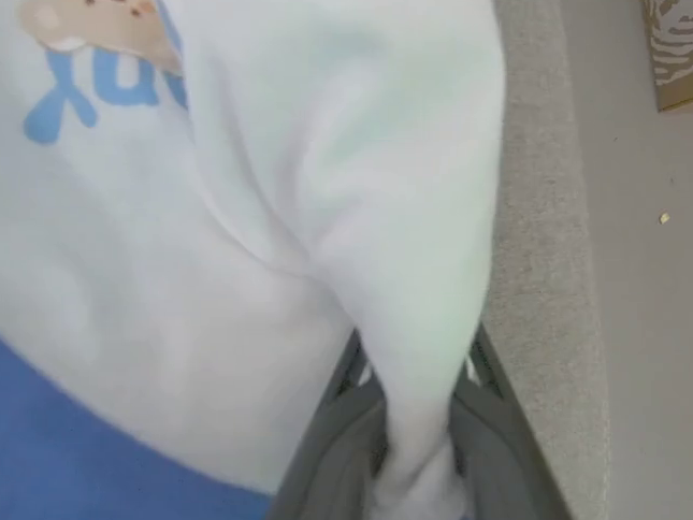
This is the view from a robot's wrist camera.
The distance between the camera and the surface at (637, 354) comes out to 58.2 cm.
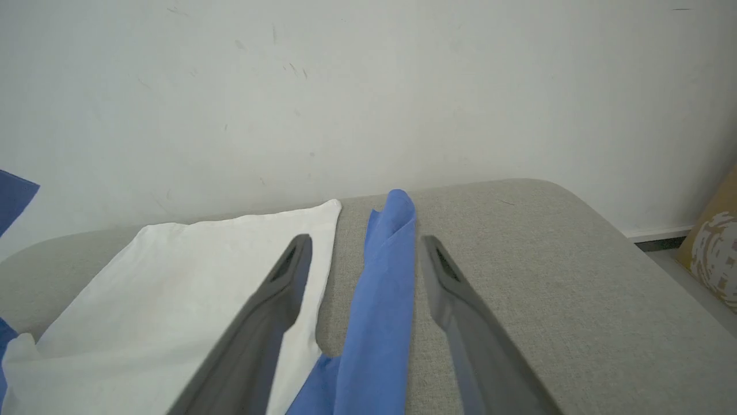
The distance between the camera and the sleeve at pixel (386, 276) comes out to 29.2 cm.
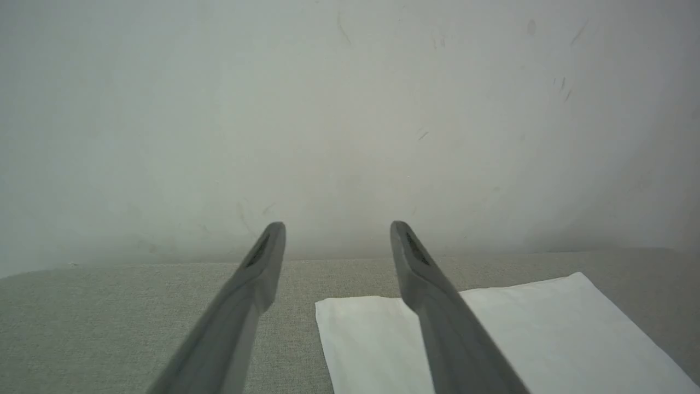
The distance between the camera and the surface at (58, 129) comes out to 28.6 cm.
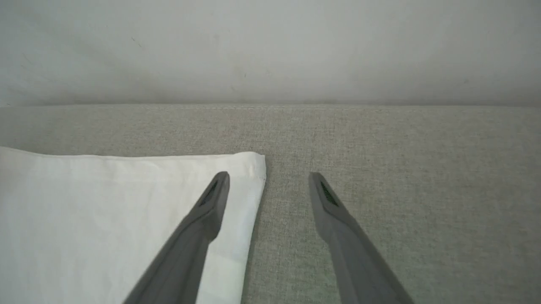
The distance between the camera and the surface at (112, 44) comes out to 25.7 cm.
